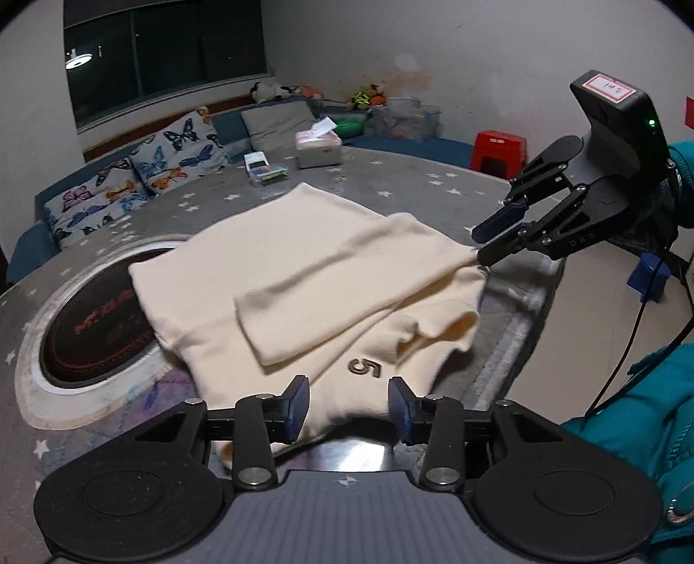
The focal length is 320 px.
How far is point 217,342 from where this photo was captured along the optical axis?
0.221 meters

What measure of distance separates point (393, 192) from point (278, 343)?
0.331 metres

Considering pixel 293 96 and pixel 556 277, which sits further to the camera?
pixel 293 96

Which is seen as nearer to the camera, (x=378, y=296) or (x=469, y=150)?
(x=378, y=296)

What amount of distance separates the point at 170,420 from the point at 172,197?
2.025 ft

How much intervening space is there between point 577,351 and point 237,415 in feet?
4.566

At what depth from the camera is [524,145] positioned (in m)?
1.623

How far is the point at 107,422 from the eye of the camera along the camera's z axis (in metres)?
0.183

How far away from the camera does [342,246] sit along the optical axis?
0.300 metres

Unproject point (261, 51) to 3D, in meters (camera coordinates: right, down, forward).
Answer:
(-0.912, -2.646, 2.517)

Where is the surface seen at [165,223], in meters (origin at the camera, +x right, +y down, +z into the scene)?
(-0.298, -0.132, 0.452)

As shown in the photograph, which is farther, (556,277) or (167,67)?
(167,67)

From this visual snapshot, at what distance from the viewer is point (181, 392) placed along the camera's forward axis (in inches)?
8.17

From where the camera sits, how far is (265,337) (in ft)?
0.731

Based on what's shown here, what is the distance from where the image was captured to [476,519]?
45 mm

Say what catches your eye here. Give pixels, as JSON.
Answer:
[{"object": "glossy dark glass hob inset", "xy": [99, 325]}]

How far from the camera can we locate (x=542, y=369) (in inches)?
41.00

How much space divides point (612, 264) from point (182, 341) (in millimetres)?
2222
